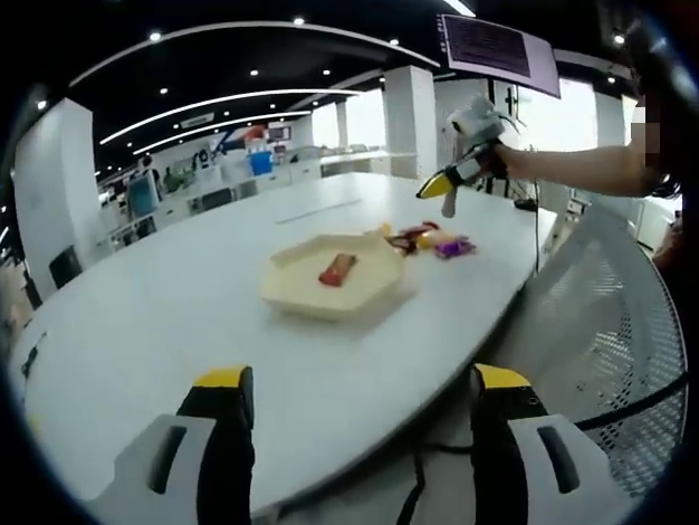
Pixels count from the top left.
Prompt: Tell me whether the surface at [458, 309] is closer to the camera than the surface at [384, 163].
Response: yep

Prompt: Tell me whether the surface at [271, 188] is closer to the camera than the surface at [288, 79].
Response: yep

Prompt: Tell me whether the surface at [404, 131] is closer to the camera than the surface at [288, 401].
Response: nope

